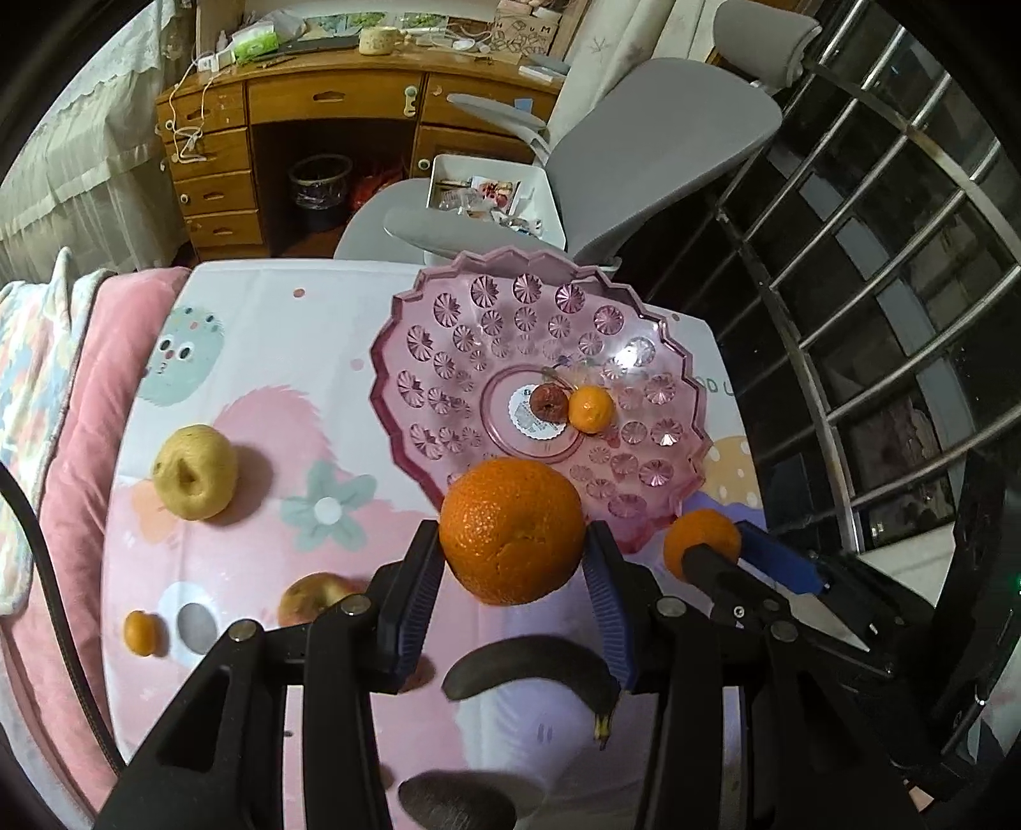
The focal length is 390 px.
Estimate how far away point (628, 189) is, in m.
0.46
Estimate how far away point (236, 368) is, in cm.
28.9
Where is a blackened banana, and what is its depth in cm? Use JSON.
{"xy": [561, 661], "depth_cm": 24.0}
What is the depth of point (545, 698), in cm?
24.6
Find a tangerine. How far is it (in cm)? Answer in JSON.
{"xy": [512, 520], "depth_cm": 9.5}
